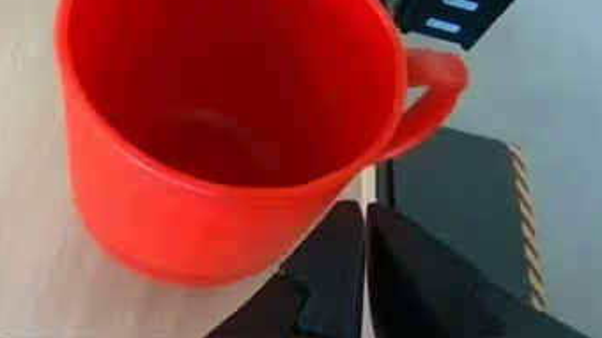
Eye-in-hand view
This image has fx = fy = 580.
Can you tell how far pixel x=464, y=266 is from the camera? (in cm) 7.8 centimetres.
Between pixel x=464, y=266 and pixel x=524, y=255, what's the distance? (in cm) 155.6 centimetres.
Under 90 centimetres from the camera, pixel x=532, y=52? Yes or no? No.
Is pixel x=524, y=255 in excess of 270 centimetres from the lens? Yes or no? No.
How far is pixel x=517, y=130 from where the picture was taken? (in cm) 174.2 centimetres.
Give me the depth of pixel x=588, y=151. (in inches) 70.8 inches.
